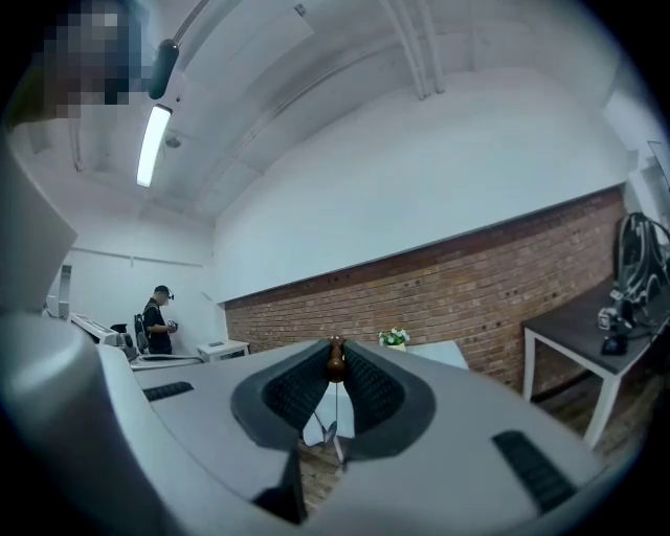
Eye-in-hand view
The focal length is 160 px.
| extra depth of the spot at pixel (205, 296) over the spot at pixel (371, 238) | 1.2 metres |
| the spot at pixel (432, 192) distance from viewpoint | 0.9 metres |
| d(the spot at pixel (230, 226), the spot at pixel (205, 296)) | 1.3 metres |
